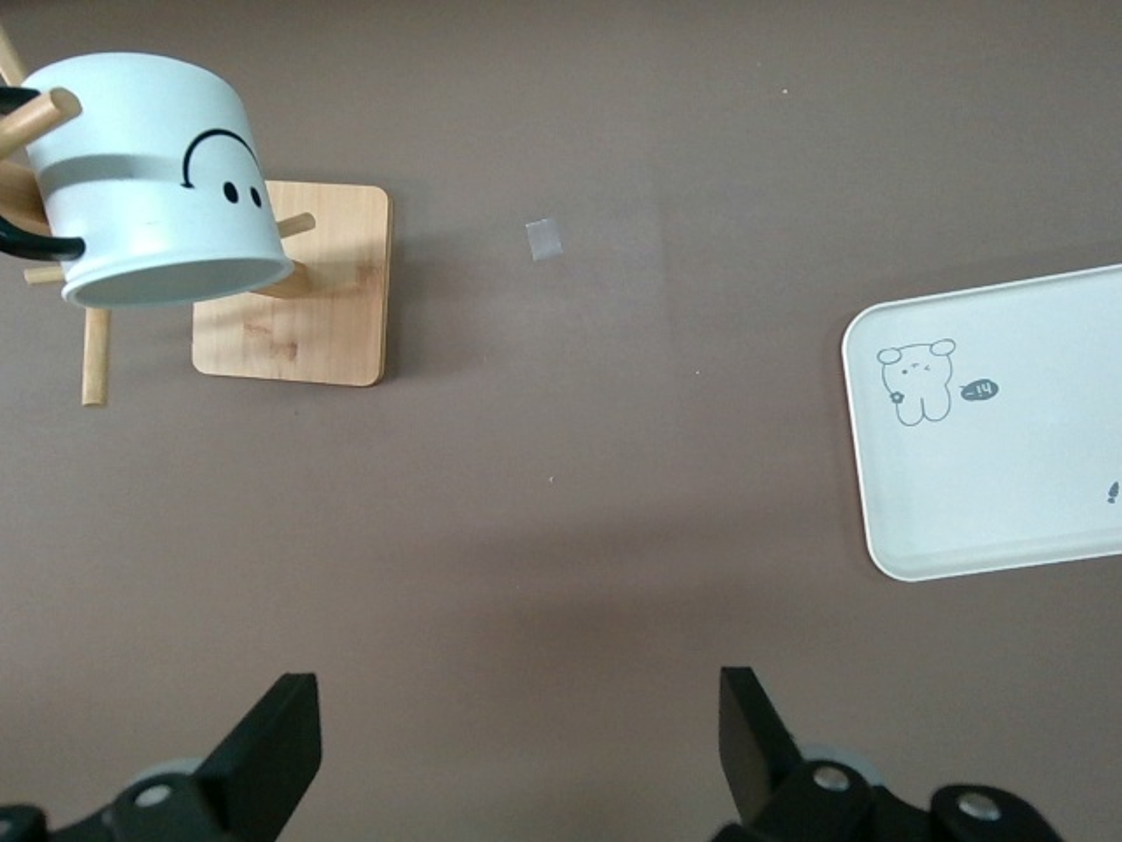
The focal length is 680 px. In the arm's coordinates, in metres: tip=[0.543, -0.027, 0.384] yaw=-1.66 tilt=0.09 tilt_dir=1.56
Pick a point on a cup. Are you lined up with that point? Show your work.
Cup: at (149, 179)
Where the gripper would land: (596, 458)
Offset right in the picture: about -0.163 m
Offset up in the picture: about 0.155 m
Picture right, in the arm's axes = (cos(yaw), sin(yaw)) = (cos(-1.66), sin(-1.66)) = (-0.089, -0.996)
Picture up, in the arm's axes = (-sin(yaw), cos(yaw)) = (0.996, -0.089)
Move = offset right * picture right + offset up * picture up = -0.163 * (-0.089, -0.996) + 0.155 * (0.996, -0.089) = (0.169, 0.149) m
Goal = tip + move = (0.543, -0.027) + (0.169, 0.149) = (0.712, 0.122) m
Length of the move = sqrt(0.169^2 + 0.149^2) = 0.225 m
Lined up (within 0.02 m)? 0.225 >= 0.02, so no
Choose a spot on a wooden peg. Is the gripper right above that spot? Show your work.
Wooden peg: at (95, 351)
Where the gripper would land: (596, 458)
Offset right in the picture: about -0.229 m
Offset up in the picture: about 0.089 m
Picture right, in the arm's axes = (cos(yaw), sin(yaw)) = (cos(-1.66), sin(-1.66)) = (-0.089, -0.996)
Picture up, in the arm's axes = (-sin(yaw), cos(yaw)) = (0.996, -0.089)
Move = offset right * picture right + offset up * picture up = -0.229 * (-0.089, -0.996) + 0.089 * (0.996, -0.089) = (0.109, 0.220) m
Goal = tip + move = (0.543, -0.027) + (0.109, 0.220) = (0.652, 0.193) m
Length of the move = sqrt(0.109^2 + 0.220^2) = 0.246 m
Lined up (within 0.02 m)? 0.246 >= 0.02, so no
